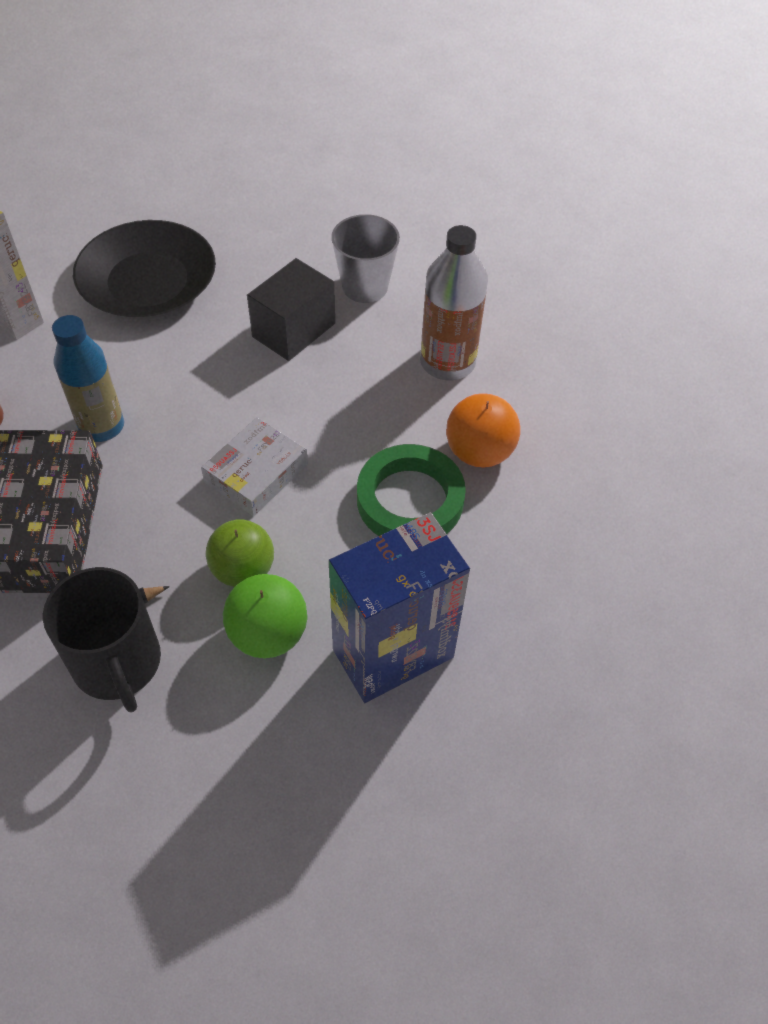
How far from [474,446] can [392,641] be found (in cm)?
26.5

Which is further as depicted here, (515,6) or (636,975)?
(515,6)

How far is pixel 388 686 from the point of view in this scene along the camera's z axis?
0.89 meters

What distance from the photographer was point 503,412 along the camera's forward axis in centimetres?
100.4

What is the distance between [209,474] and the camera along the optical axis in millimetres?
1006

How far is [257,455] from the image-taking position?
1018 mm

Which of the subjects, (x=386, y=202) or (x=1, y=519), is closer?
(x=1, y=519)

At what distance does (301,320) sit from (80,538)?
345 millimetres

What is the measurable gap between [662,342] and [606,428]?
155mm

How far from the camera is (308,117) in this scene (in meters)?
1.39

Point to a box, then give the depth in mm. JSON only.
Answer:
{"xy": [254, 466], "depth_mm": 1010}

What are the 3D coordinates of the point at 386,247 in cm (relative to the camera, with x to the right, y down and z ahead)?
(0.3, -31.5, 117.3)

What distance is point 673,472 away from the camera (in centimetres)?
105.1

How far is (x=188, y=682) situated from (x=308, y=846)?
188 millimetres

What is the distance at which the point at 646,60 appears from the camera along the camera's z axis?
1.49m

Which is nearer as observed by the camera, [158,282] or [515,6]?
[158,282]

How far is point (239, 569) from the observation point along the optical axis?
919mm

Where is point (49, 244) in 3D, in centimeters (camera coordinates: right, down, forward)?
(-41.8, -33.5, 123.0)
